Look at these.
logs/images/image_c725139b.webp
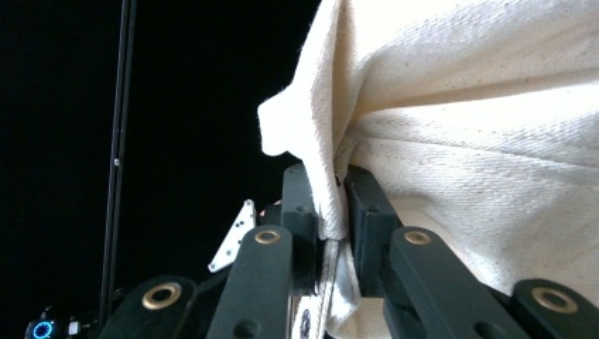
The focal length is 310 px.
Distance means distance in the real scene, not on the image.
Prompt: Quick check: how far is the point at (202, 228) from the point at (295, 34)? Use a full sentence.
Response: The direct distance between the point at (202, 228) and the point at (295, 34) works out to 86.5 cm.

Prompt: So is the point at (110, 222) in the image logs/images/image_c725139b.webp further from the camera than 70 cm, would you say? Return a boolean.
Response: True

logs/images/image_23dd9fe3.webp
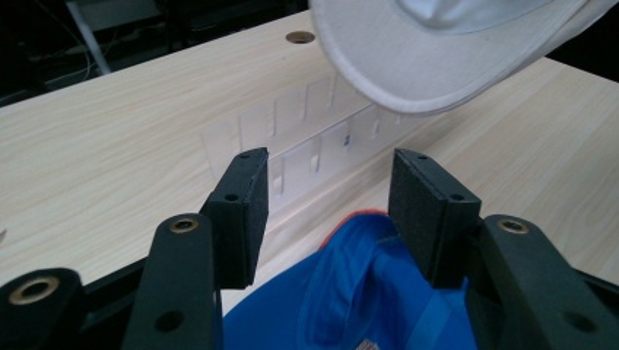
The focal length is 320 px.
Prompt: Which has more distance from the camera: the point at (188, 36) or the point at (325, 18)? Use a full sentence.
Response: Between the point at (325, 18) and the point at (188, 36), the more distant from the lens is the point at (188, 36).

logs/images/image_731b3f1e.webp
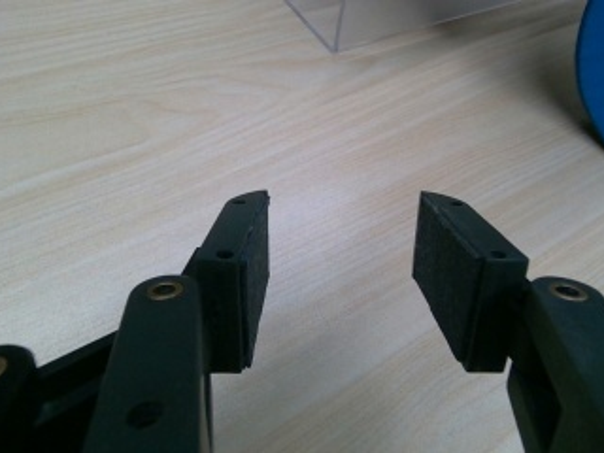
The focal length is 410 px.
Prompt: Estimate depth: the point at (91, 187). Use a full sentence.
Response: The camera is separated from the point at (91, 187) by 16.1 cm.

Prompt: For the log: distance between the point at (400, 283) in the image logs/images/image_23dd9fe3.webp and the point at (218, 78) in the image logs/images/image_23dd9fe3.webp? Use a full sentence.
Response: The point at (400, 283) in the image logs/images/image_23dd9fe3.webp and the point at (218, 78) in the image logs/images/image_23dd9fe3.webp sit about 36.4 cm from each other.

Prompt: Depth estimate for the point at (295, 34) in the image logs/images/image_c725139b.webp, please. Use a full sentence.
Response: The depth of the point at (295, 34) in the image logs/images/image_c725139b.webp is 122.4 cm.

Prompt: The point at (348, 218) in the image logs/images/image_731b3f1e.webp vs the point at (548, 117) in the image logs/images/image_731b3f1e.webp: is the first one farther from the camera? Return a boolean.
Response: False

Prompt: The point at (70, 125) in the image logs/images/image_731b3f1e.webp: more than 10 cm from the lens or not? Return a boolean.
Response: True

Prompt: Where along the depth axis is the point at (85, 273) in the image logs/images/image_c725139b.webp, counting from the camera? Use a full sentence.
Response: The camera's distance to the point at (85, 273) in the image logs/images/image_c725139b.webp comes out to 107.3 cm.

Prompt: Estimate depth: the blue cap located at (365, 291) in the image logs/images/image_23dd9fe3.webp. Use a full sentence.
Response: The estimated depth of the blue cap located at (365, 291) in the image logs/images/image_23dd9fe3.webp from the camera is 21.8 cm.

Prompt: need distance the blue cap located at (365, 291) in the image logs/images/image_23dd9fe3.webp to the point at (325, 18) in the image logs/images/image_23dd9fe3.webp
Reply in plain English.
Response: Straight-line distance, the blue cap located at (365, 291) in the image logs/images/image_23dd9fe3.webp to the point at (325, 18) in the image logs/images/image_23dd9fe3.webp: 20.3 cm.

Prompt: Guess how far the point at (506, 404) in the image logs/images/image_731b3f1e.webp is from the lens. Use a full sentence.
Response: In camera coordinates, the point at (506, 404) in the image logs/images/image_731b3f1e.webp has a depth of 13.3 cm.

